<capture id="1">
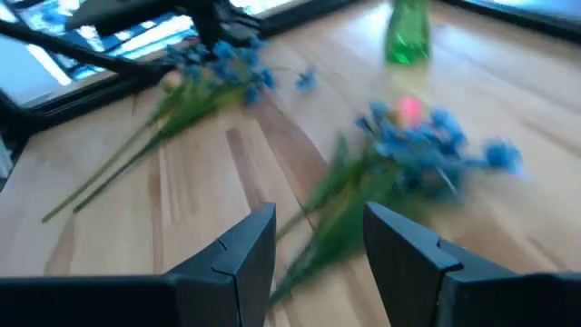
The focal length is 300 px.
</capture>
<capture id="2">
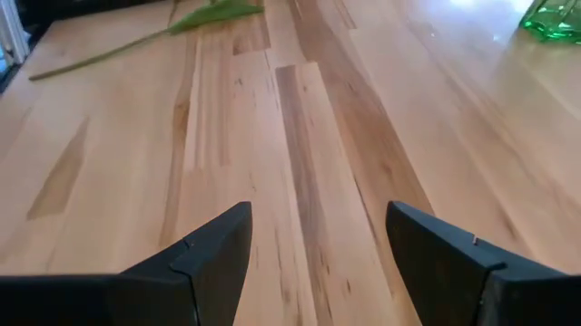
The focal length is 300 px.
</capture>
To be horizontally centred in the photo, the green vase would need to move left.
